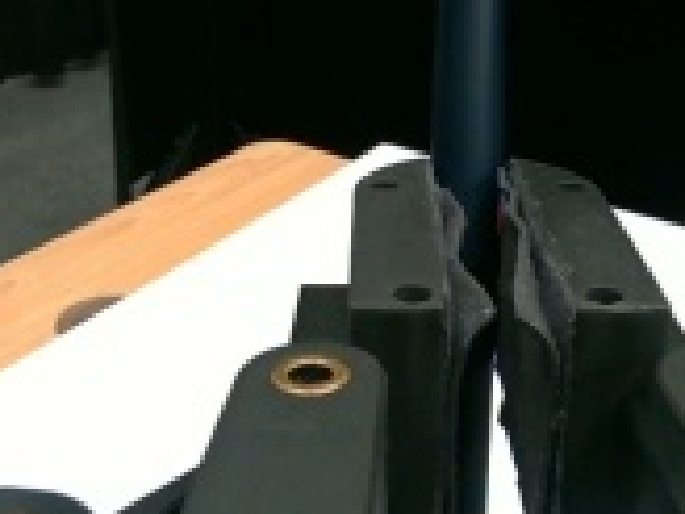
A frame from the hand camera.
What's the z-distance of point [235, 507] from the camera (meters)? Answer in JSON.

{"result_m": 0.060}

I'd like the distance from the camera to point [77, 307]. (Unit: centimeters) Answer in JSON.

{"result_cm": 47.3}

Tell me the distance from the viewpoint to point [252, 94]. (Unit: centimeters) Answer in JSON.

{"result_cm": 149.3}

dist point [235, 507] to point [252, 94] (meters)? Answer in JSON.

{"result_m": 1.466}

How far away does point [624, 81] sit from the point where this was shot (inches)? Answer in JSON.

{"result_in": 39.6}

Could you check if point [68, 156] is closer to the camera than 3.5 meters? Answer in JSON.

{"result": true}

